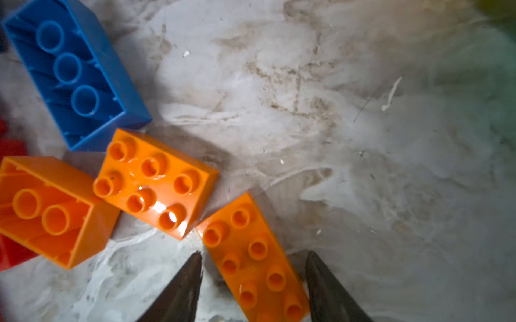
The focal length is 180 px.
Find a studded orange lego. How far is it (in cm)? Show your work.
Position in the image: (239, 239)
Edges: (226, 283), (283, 250)
Size in pixels = sqrt((283 - 226)**2 + (283 - 250)**2) = 66 px
True size ~ 3.3 cm
Depth = focal length * true size / size in pixels = 180 * 3.3 / 66 = 9.0 cm
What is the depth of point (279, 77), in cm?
9.6
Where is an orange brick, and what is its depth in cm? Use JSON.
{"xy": [54, 217], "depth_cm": 8.9}
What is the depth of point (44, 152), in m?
0.108
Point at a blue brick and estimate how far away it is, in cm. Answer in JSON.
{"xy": [54, 30], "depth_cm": 8.8}
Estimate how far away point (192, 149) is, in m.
0.100
